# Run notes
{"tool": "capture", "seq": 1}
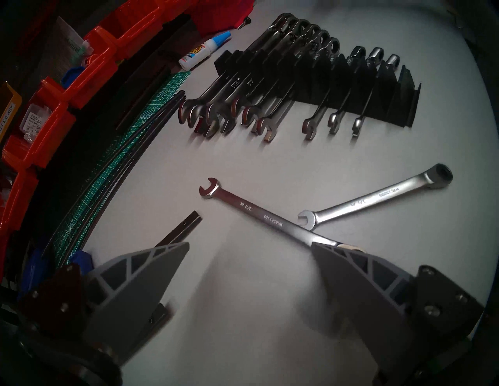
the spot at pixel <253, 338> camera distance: 12 centimetres
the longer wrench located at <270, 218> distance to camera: 15 centimetres
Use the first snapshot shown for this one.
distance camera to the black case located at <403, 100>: 13 centimetres
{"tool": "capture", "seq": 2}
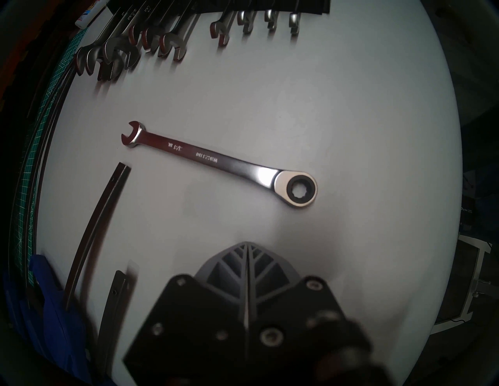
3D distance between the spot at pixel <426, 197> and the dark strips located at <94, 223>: 24 centimetres
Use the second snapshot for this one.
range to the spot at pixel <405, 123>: 11 centimetres
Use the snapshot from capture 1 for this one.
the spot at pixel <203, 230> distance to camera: 17 centimetres
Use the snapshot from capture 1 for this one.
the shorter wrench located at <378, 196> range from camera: 13 centimetres
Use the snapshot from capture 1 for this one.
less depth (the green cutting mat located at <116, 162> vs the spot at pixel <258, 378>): the spot at pixel <258, 378>
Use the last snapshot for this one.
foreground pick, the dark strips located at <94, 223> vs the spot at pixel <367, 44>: the spot at pixel <367, 44>
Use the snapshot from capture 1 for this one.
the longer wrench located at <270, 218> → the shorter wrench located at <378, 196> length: 8 centimetres
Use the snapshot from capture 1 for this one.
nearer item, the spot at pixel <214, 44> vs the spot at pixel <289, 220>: the spot at pixel <289, 220>
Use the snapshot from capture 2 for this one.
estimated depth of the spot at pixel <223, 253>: 10 centimetres
